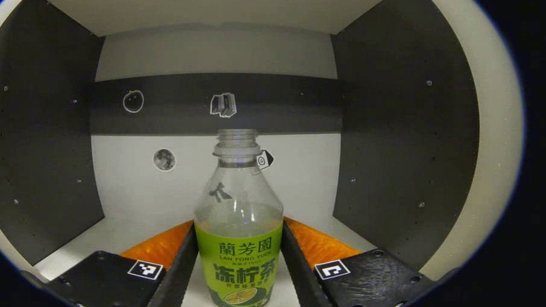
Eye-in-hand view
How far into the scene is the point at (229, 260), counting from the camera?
9.9 cm
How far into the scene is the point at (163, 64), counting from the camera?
24.5 cm
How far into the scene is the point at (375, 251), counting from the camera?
8.3 cm
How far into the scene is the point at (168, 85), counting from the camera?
25.3 cm
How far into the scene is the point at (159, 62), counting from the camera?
24.2 cm
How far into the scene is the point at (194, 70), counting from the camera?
26.3 cm
